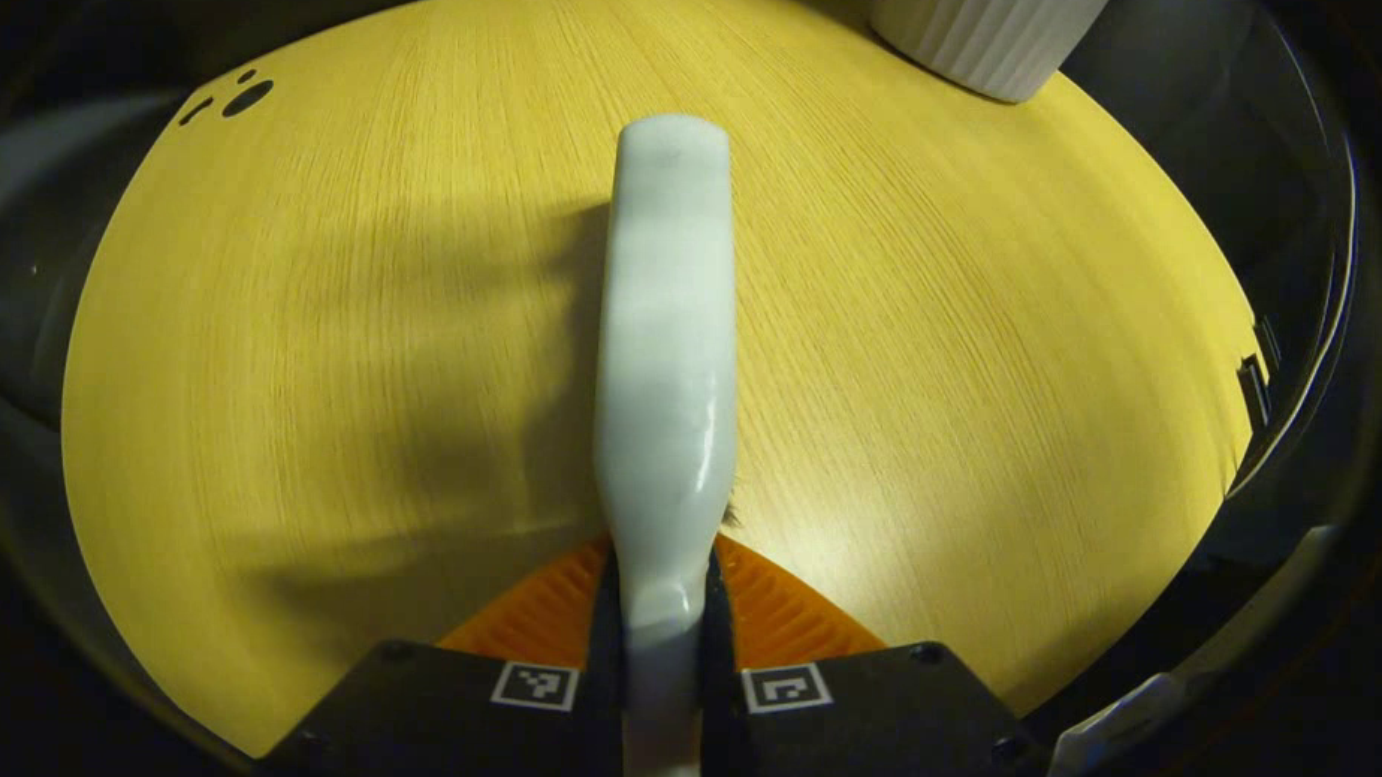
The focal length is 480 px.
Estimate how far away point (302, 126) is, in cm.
22.0
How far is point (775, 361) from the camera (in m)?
0.166
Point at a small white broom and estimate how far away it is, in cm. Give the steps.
Position in the image: (666, 355)
Opposite edges: (601, 487), (731, 490)
Apparent size = sqrt((731 - 601)**2 + (490 - 487)**2) = 130 px
Physical size ~ 3.1 cm
Distance = focal length * physical size / apparent size = 480 * 3.1 / 130 = 11.4 cm
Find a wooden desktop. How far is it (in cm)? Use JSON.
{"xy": [328, 355], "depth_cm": 16.0}
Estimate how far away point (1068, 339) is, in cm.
17.5
